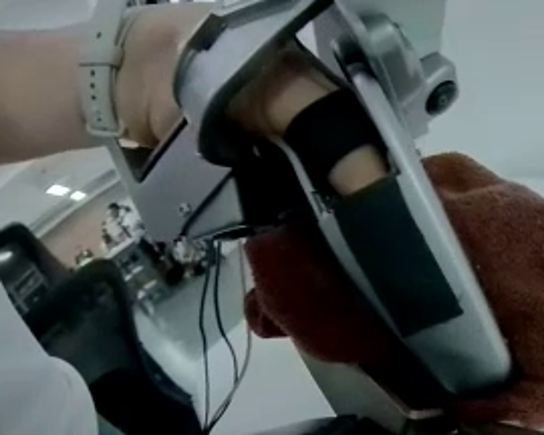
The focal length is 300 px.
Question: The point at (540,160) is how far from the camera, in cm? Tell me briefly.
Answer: Looks like 38.9 centimeters.

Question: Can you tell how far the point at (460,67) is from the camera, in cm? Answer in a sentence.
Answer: That's 46.3 centimeters.

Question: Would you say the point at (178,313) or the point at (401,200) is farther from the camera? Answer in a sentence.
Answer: The more distant is the point at (178,313).

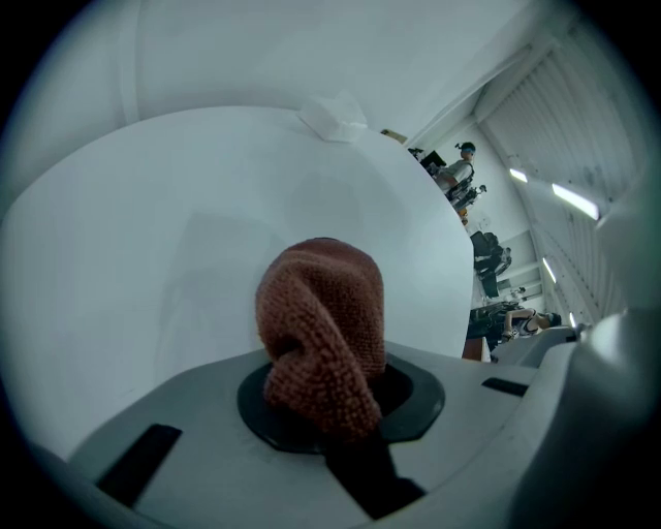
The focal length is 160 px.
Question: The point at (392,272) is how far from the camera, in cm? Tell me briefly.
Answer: Looks like 19.5 centimeters.

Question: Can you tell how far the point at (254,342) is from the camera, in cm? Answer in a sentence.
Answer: That's 9.8 centimeters.

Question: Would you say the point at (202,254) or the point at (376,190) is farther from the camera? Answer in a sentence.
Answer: The more distant is the point at (376,190).

